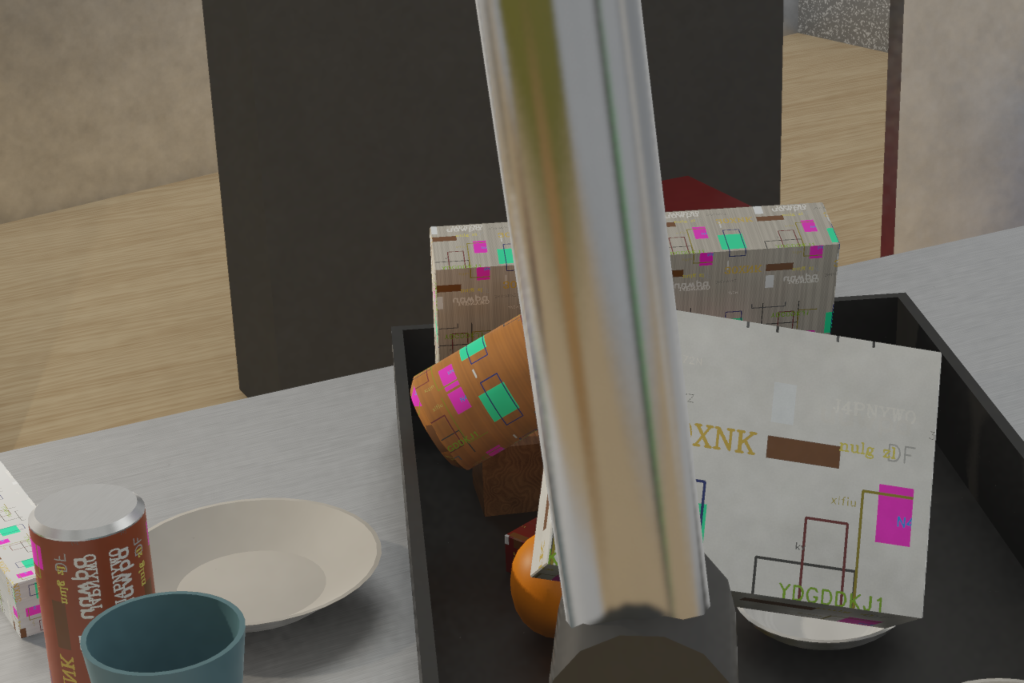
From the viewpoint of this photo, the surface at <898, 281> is 1.74 meters away.
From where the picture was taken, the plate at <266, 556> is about 1.29 meters away.
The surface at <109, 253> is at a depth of 3.74 meters.
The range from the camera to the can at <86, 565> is 1.09 meters.
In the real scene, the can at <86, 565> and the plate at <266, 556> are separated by 0.22 meters, point to point.
